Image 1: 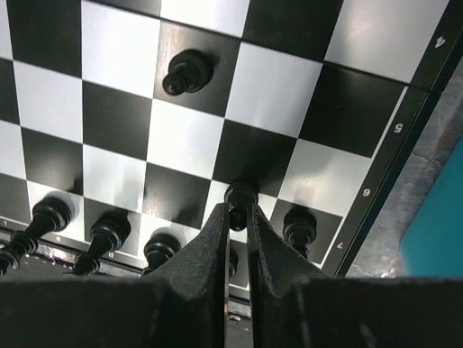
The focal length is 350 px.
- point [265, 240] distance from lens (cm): 10.3
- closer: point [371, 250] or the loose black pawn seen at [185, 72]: loose black pawn seen at [185, 72]
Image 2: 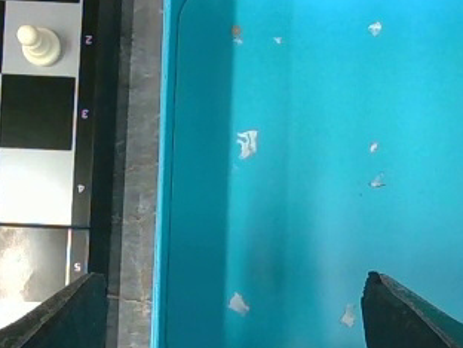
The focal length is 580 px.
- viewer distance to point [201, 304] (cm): 25.5
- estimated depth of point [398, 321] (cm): 11.6
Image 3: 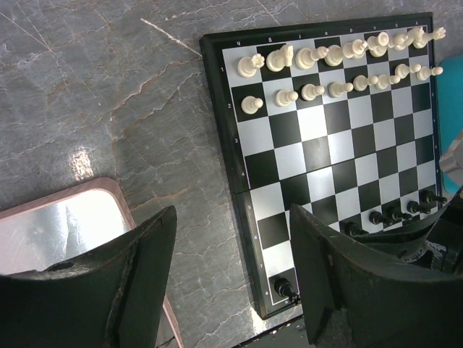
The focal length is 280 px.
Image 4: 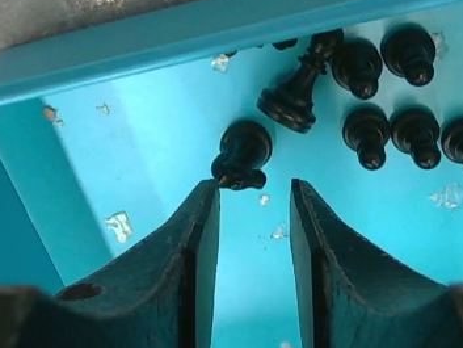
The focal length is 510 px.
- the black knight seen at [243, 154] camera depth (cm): 16.3
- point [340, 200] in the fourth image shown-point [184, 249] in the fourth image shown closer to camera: point [184, 249] in the fourth image shown
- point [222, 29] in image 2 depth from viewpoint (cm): 26.6
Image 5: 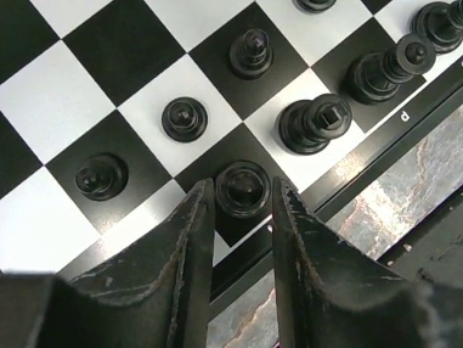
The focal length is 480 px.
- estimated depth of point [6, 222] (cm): 16.5
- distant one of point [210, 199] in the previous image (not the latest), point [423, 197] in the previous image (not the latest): point [423, 197] in the previous image (not the latest)
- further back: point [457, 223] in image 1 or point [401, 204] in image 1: point [401, 204] in image 1
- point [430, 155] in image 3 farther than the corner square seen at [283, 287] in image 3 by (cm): 6.3
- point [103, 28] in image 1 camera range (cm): 13.7
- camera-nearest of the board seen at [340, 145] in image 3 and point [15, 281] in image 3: point [15, 281] in image 3
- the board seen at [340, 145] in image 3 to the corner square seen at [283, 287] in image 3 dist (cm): 16.0
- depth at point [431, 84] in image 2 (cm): 26.4
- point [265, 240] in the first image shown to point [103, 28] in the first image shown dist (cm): 10.3
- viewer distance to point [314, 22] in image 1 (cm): 12.2
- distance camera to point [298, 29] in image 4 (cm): 10.1
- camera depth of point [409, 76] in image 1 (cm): 12.5
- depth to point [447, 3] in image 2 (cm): 26.7
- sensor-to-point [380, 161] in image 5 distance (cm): 17.1
